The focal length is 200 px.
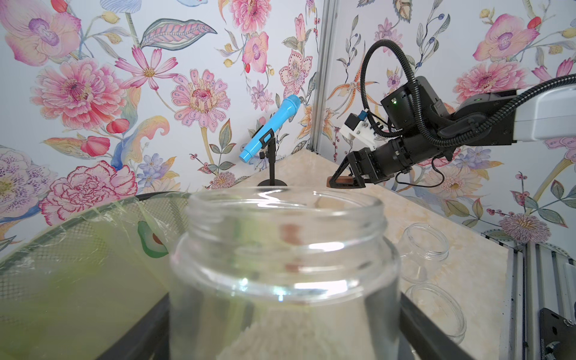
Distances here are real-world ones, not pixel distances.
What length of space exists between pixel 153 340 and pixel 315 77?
85.6cm

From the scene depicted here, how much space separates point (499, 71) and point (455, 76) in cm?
8.2

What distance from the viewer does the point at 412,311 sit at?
0.236ft

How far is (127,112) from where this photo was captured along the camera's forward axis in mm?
412

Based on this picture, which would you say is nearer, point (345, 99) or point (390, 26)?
point (390, 26)

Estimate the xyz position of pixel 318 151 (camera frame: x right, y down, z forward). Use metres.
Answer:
(0.160, -0.107, 0.967)

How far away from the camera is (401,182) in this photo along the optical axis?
2.402 feet

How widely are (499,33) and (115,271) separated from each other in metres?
0.837

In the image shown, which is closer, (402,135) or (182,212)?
(182,212)

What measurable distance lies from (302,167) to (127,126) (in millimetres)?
549

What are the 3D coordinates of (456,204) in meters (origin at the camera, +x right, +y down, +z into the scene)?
(0.551, 0.086, 0.647)

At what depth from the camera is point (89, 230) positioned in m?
0.225

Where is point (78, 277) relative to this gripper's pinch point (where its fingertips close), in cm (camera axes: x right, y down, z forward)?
(-22.7, 5.4, 12.6)

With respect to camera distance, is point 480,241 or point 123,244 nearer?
point 123,244

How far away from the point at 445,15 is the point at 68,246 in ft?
2.737

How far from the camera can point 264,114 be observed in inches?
26.70

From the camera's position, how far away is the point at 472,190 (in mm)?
606

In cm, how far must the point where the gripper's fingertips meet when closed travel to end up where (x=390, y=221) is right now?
59.2

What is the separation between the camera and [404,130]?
1.102ft

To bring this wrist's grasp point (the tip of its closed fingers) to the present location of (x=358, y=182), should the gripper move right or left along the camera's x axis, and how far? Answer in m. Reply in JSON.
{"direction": "right", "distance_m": 0.137}

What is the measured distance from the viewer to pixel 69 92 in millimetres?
344

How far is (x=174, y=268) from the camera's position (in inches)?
2.60

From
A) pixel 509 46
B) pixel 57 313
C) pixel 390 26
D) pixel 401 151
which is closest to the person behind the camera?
pixel 57 313

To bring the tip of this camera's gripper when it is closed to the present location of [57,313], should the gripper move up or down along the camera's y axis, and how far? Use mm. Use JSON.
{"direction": "down", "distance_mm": 82}

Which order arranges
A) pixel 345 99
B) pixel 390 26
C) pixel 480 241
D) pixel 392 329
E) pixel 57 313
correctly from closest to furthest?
pixel 392 329
pixel 57 313
pixel 480 241
pixel 390 26
pixel 345 99

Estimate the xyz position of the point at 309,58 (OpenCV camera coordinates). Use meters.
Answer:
(0.087, -0.396, 0.731)

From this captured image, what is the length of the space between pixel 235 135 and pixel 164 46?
0.882 ft
